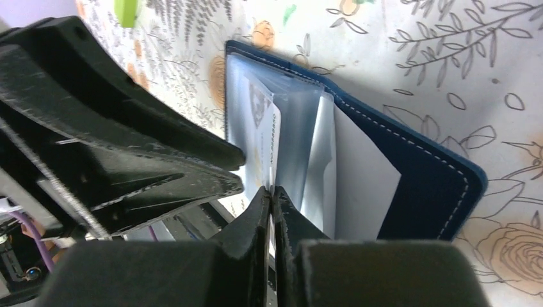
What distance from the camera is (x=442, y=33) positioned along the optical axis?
0.093m

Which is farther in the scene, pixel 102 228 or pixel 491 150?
pixel 102 228

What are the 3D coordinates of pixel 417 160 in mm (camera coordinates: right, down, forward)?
(57, 1, 108)

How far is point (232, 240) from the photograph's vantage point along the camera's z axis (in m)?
0.076

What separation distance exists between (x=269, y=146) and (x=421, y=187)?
0.240 feet

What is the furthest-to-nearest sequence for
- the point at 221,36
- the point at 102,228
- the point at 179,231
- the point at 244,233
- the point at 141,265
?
the point at 179,231 > the point at 221,36 > the point at 102,228 > the point at 244,233 > the point at 141,265

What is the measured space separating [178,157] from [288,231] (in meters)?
0.084

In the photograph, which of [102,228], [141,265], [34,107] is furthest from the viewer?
[102,228]

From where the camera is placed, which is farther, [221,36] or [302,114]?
[221,36]

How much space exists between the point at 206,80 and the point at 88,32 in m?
0.084

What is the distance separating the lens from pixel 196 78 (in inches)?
9.01

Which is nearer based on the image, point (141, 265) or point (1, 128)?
point (141, 265)

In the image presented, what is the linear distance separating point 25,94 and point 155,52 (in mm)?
191

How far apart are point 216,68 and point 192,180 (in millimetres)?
92

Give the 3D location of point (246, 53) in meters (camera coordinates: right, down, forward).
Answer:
(-0.016, -0.062, 0.165)

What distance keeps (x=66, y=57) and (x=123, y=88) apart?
0.092ft

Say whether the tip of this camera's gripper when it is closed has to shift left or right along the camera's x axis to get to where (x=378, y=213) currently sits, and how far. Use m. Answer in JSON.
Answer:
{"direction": "right", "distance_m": 0.049}

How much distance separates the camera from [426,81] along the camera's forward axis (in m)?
0.101

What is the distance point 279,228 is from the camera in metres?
0.088

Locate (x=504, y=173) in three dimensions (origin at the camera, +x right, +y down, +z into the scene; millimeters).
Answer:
(76, 6, 91)

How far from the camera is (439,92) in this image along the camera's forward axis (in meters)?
0.098

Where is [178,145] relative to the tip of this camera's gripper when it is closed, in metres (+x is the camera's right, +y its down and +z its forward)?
(-0.057, -0.025, 0.019)

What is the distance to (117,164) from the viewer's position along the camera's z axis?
0.464ft

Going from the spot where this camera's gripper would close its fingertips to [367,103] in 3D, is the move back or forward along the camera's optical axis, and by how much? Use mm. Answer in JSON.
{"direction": "back", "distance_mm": 29}

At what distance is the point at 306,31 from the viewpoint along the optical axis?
0.134m

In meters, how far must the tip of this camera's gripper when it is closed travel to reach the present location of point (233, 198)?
0.098

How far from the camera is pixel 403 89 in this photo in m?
0.108
